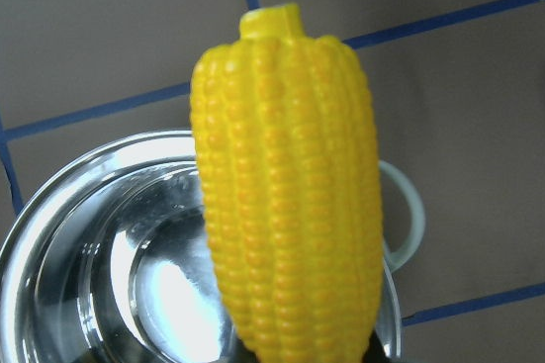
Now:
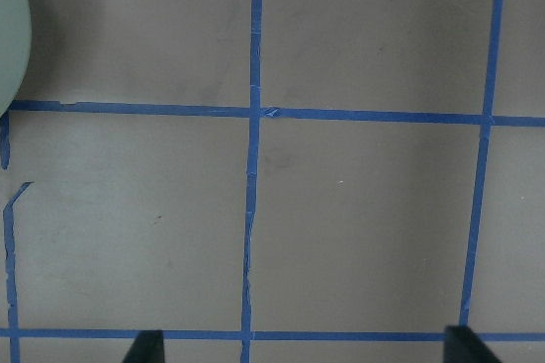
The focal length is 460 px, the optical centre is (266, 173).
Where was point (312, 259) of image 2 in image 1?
out of view
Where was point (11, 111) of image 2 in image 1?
hidden
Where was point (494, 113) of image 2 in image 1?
out of view
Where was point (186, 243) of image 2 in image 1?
out of view
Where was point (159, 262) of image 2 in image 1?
out of view
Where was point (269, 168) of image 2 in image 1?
out of view
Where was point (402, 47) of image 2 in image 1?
out of view
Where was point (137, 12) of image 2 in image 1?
[461, 196]
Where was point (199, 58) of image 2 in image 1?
[542, 227]
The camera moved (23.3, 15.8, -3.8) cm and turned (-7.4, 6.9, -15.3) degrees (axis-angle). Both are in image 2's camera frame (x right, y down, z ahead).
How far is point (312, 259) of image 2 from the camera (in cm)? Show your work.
In image 1: out of view, so can't triangulate
Estimated depth ≈ 48.2 cm
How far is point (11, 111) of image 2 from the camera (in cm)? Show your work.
In image 1: hidden, so can't triangulate
Estimated depth ≈ 44.4 cm
